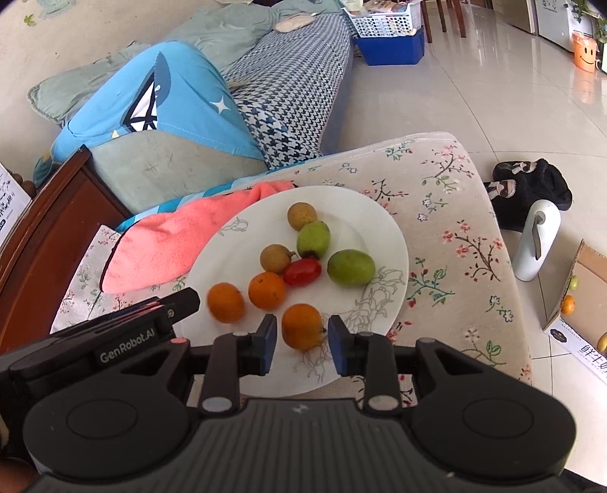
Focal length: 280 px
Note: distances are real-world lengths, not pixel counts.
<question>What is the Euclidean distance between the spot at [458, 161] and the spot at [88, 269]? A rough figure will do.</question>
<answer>About 569 mm</answer>
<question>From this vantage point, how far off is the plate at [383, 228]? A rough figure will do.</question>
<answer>About 228 mm</answer>
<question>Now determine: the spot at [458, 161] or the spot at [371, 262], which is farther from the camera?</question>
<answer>The spot at [458, 161]</answer>
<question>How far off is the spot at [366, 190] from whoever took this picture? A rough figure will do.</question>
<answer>About 286 mm</answer>
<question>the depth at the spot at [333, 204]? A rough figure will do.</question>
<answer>About 270 mm</answer>
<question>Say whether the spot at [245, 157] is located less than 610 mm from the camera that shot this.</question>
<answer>Yep</answer>
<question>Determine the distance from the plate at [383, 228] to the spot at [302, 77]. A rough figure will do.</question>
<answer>About 607 mm</answer>
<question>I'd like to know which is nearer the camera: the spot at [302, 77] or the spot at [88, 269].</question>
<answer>The spot at [88, 269]</answer>
